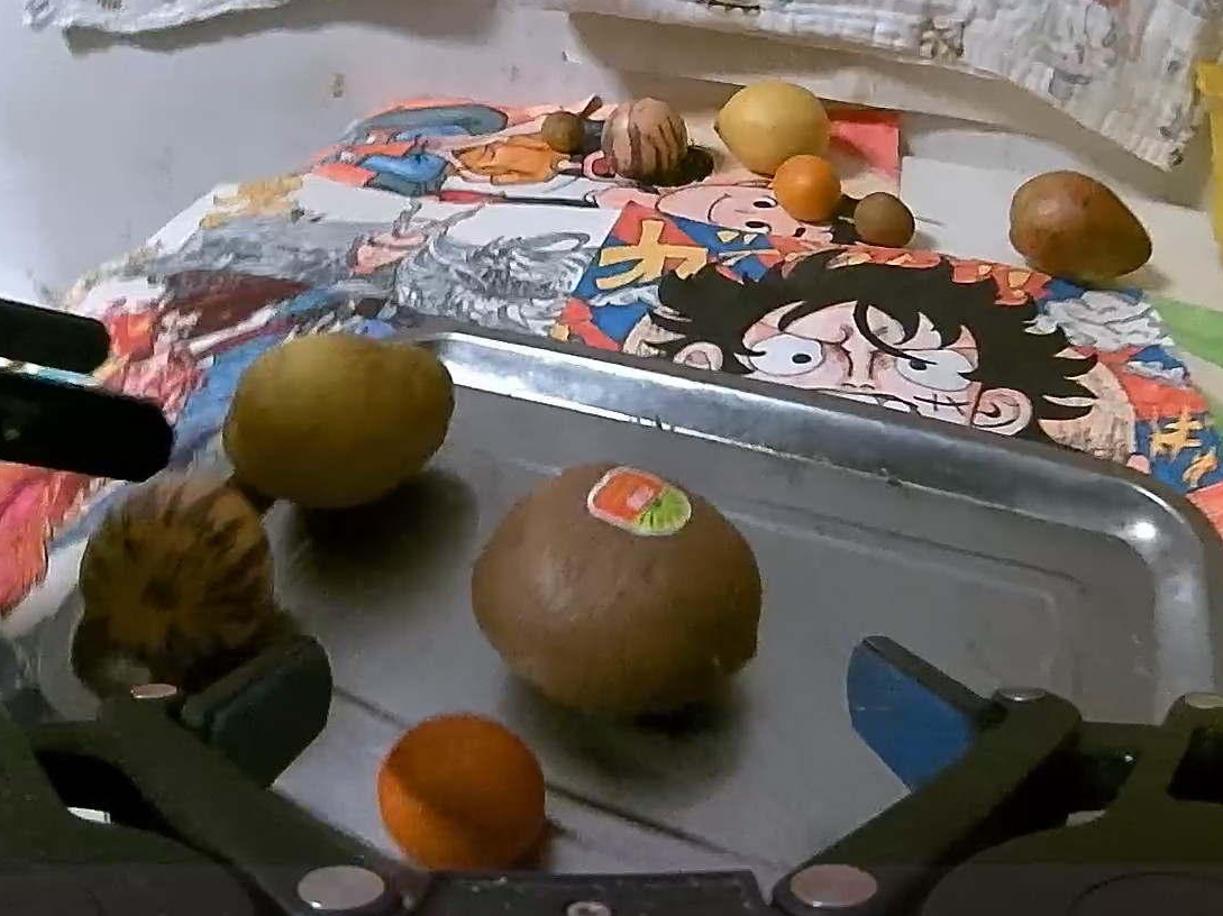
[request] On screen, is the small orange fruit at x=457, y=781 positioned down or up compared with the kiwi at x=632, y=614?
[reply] down
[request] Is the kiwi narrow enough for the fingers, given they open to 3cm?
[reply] no
